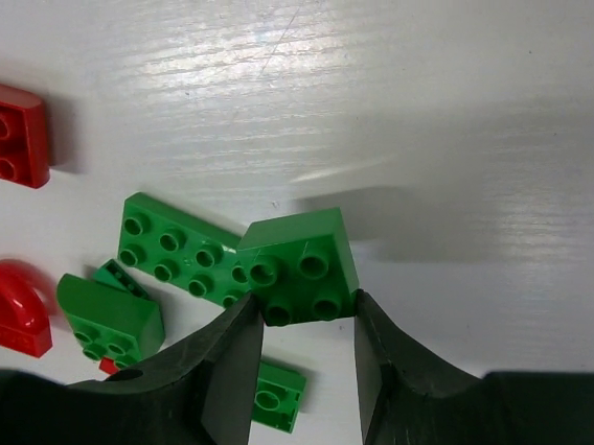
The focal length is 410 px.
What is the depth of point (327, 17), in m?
0.128
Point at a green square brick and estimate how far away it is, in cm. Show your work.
Position in the image: (118, 326)
Opposite edges: (63, 310), (161, 343)
Size in pixels = √((161 − 63)² + (343 − 310)²) = 103 px
Physical size ≈ 4.5 cm
Depth = focal length × physical size / size in pixels = 410 × 4.5 / 103 = 17.9 cm
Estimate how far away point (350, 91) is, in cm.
13.7
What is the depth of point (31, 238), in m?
0.195
